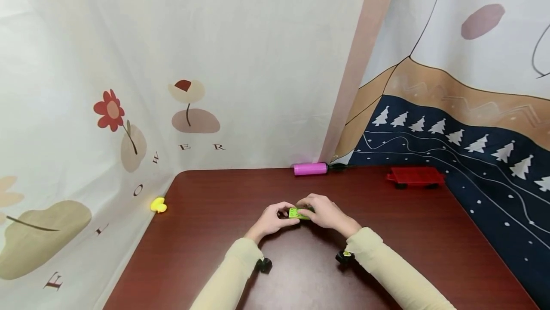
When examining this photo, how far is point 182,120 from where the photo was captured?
624mm

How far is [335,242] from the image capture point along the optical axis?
0.583 metres

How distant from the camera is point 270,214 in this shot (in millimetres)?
581

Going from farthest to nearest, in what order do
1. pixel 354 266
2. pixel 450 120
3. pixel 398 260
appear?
1. pixel 450 120
2. pixel 354 266
3. pixel 398 260

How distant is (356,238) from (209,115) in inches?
21.14

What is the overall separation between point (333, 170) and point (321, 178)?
0.056m

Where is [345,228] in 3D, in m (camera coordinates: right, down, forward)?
(0.152, 0.197, 0.486)

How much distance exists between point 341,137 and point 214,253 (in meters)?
0.555

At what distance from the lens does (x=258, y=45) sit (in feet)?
1.500

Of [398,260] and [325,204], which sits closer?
[398,260]

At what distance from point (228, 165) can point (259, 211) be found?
24.3cm

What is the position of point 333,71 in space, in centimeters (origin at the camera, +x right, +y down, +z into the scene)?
(12.4, -22.6, 49.7)

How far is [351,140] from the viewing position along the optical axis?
69.7cm

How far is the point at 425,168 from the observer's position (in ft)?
2.288

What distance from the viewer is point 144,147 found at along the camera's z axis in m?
0.593

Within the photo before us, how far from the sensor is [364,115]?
61.4 cm

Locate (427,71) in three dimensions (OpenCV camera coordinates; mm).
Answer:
(356, -226, 497)

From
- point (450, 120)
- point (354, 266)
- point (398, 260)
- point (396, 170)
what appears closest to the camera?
point (398, 260)

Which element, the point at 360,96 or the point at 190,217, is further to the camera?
the point at 190,217

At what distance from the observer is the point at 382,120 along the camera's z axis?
2.075 feet

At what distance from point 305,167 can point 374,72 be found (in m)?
0.395

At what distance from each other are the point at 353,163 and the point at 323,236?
33.0 cm
